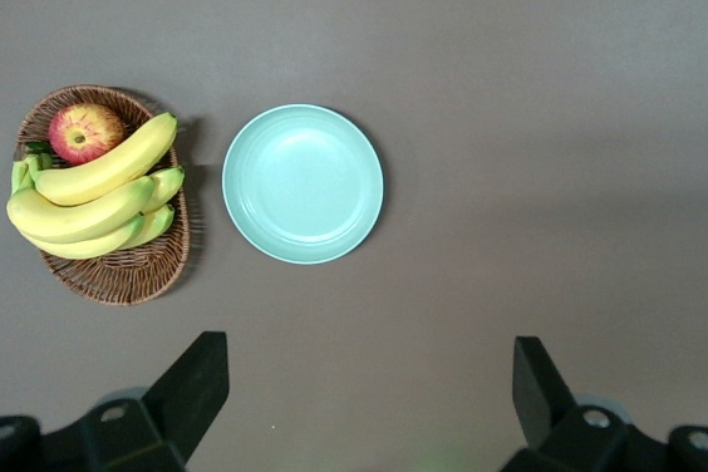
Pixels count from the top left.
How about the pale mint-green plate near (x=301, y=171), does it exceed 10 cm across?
yes
